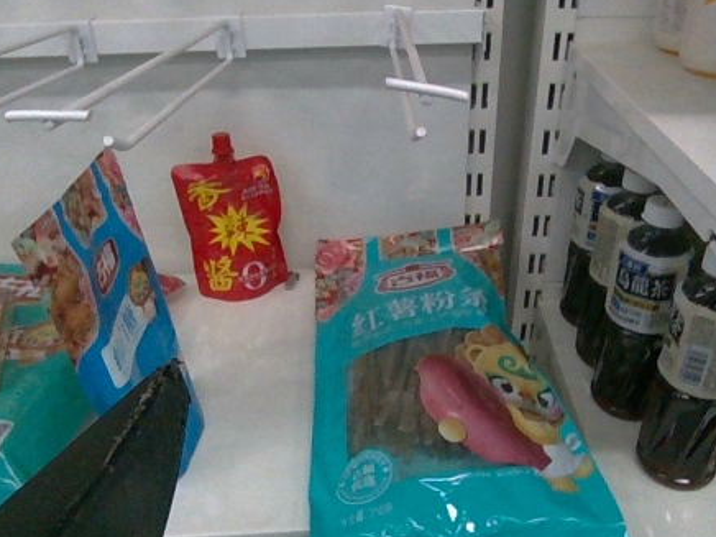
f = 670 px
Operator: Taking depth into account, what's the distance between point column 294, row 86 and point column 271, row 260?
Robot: 17.8 centimeters.
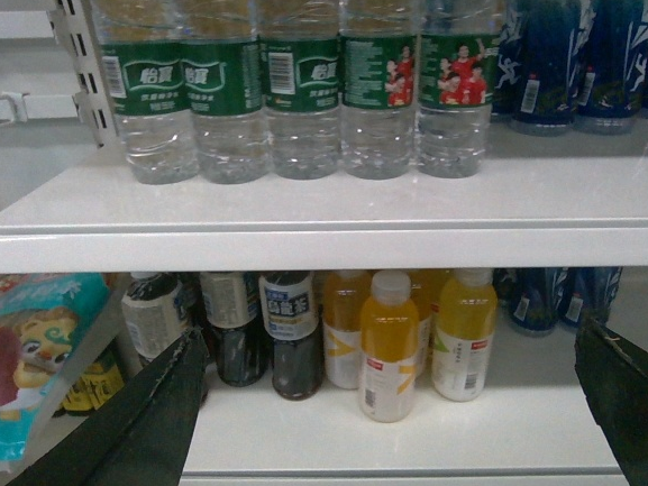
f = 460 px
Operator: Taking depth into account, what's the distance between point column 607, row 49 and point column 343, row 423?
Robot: 50.7 centimeters.
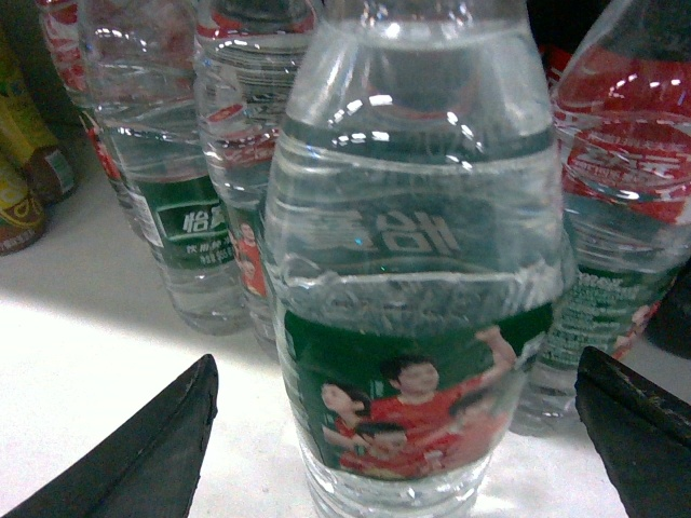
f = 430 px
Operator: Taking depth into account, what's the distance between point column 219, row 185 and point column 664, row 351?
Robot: 26.9 centimeters.
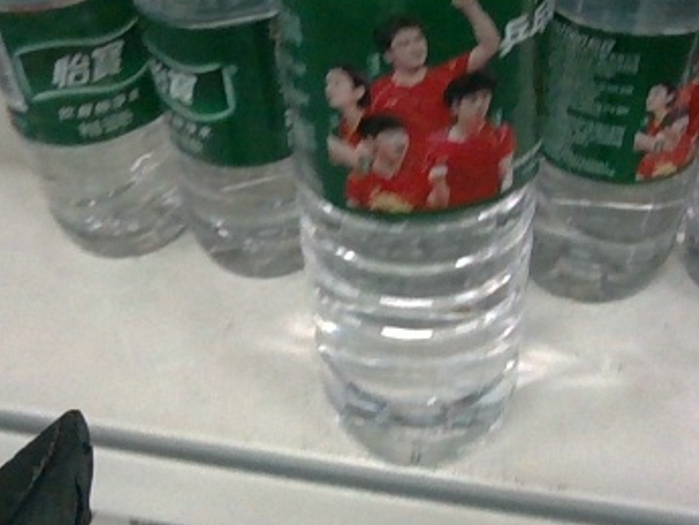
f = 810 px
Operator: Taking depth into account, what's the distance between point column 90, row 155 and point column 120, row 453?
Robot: 10.9 centimeters.
